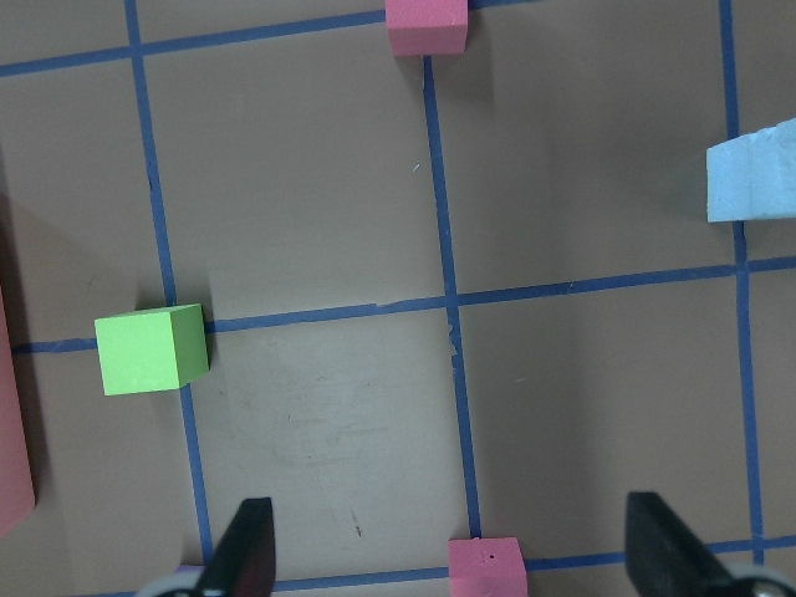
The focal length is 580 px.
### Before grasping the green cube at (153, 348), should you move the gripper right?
no

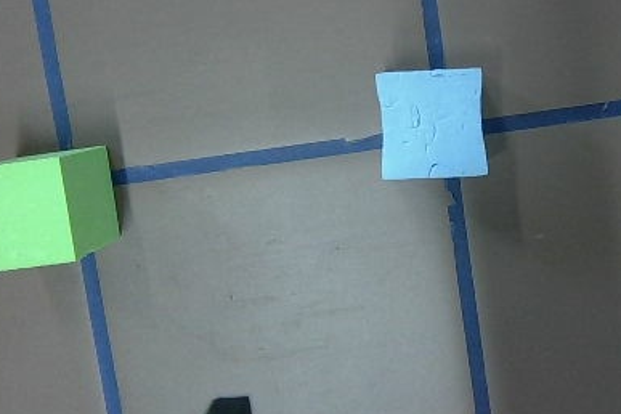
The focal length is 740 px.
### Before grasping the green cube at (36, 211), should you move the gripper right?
no

